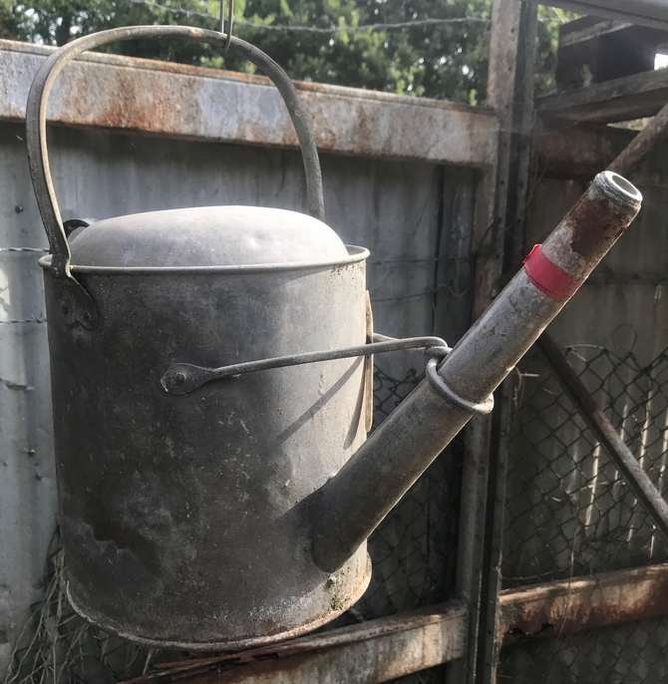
[request] Quick one: is the arched bail handle at <125, 35> under 29 cm wide?
[A] No
[B] Yes
[reply] B
[request] Before I pick it up, is the watering can spout at <468, 372> wider than 2 cm?
[A] No
[B] Yes
[reply] B
[request] What's the distance from my viewpoint to the arched bail handle at <125, 35>?
[A] 136.6 cm
[B] 71.2 cm
[reply] B
